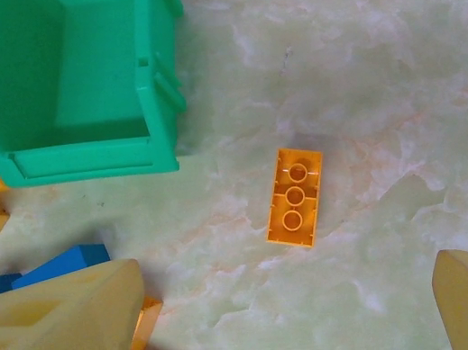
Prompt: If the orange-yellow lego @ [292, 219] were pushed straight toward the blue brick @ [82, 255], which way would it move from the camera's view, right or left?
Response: left

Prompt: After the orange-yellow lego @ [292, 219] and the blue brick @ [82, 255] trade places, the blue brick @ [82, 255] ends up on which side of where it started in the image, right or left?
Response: right

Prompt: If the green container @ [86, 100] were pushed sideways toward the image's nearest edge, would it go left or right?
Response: left

